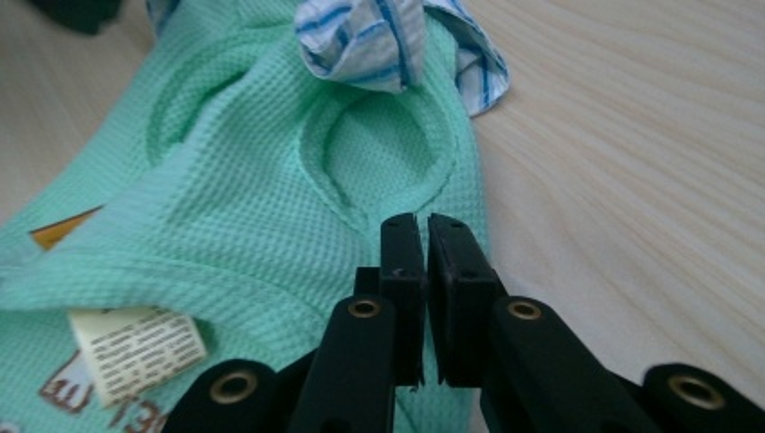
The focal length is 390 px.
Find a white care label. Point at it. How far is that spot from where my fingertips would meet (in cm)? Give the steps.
Where the fingertips would meet: pixel (412, 239), depth: about 11.2 cm
White care label: pixel (141, 345), depth: about 8.7 cm
Ahead = object depth - fingertip depth = 8.7 - 11.2 = -2.5 cm
Right of the fingertips: about -6.2 cm
Down from the fingertips: about 2.2 cm
Straight-line distance = sqrt(ahead^2 + right^2 + down^2) = sqrt((-2.5)^2 + (-6.2)^2 + 2.2^2) = 7.0 cm
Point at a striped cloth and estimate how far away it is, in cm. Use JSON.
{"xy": [359, 35], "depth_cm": 10.0}
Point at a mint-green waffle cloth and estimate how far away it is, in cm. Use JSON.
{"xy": [251, 163], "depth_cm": 10.3}
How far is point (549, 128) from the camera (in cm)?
15.2
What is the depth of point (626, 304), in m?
0.120
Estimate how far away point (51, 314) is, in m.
0.095
